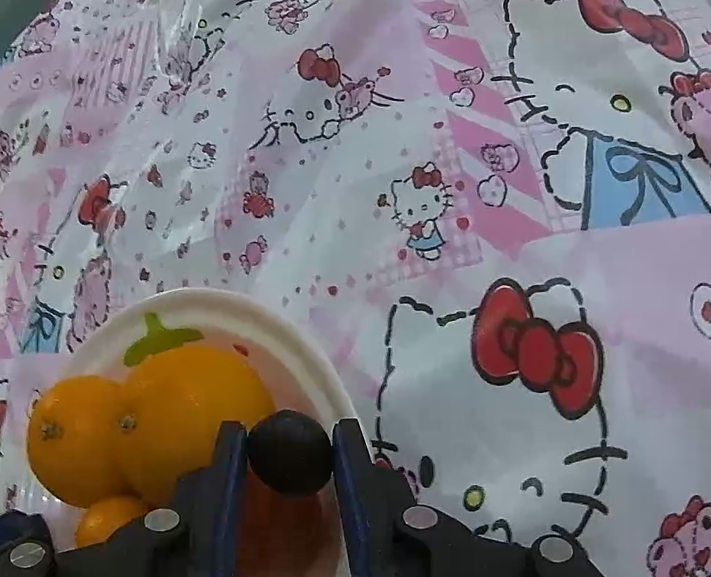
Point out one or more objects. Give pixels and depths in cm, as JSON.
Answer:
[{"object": "plate", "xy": [232, 302], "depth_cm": 17.3}, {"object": "dark plum", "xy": [291, 453], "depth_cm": 10.6}]

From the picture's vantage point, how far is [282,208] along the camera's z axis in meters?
0.198

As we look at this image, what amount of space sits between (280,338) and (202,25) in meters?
0.262

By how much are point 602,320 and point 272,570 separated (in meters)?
0.138

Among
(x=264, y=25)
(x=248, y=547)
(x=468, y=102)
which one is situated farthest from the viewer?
(x=264, y=25)

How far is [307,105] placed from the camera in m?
0.207

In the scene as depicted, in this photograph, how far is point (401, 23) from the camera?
0.213m

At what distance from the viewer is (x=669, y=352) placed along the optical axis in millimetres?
106

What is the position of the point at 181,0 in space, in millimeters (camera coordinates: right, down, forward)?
(-136, -251, 308)

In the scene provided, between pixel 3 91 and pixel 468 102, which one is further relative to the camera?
pixel 3 91

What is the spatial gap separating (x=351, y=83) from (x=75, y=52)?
33.6 cm

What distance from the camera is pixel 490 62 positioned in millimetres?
178

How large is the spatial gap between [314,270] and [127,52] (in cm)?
31.7

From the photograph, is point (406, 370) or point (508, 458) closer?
point (508, 458)

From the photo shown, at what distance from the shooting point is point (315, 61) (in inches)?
8.17

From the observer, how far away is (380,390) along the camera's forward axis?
0.148 meters

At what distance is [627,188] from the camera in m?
0.130

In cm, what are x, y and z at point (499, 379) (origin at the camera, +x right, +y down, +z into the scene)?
(4.3, 2.6, 12.7)
